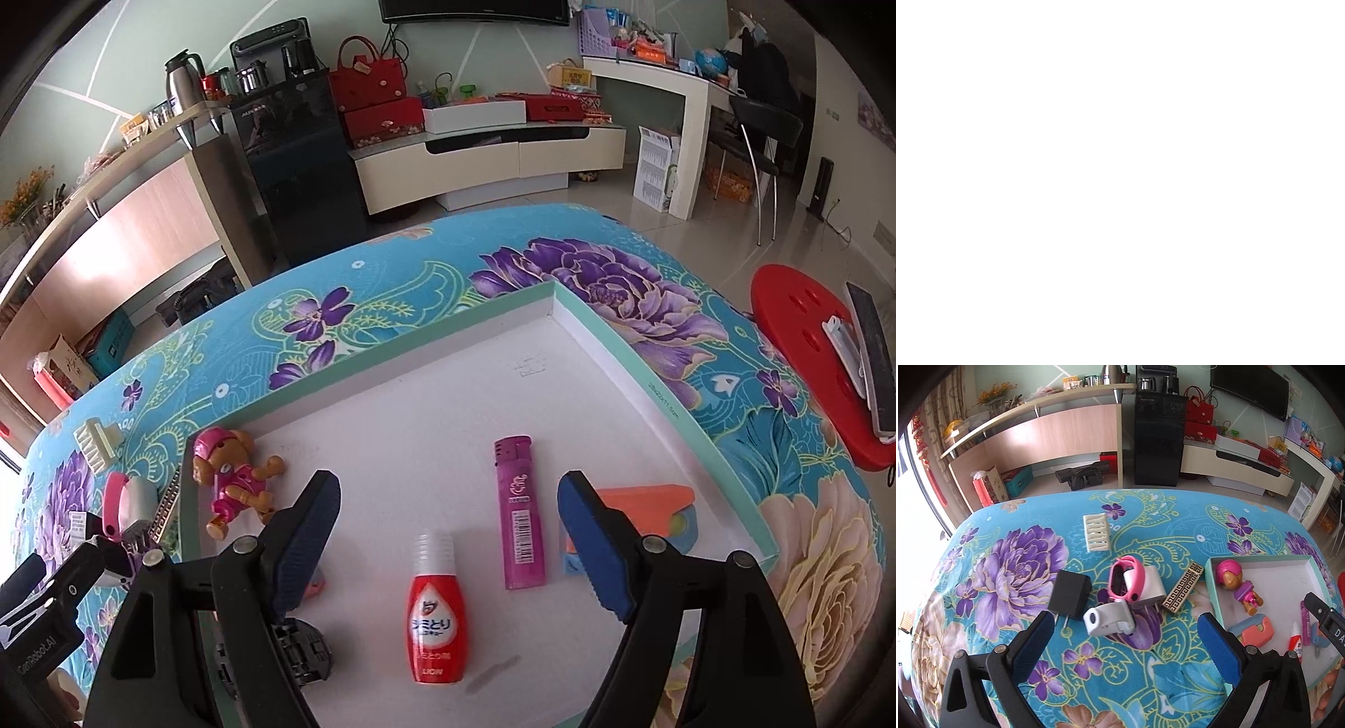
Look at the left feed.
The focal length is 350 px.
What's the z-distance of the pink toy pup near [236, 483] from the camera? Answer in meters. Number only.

0.163

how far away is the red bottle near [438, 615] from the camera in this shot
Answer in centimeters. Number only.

12.2

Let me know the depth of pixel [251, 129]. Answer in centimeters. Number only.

70.0

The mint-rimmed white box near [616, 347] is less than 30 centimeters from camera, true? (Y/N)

Y

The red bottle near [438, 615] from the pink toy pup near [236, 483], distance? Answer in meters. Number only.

0.130

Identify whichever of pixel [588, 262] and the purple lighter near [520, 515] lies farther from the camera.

pixel [588, 262]

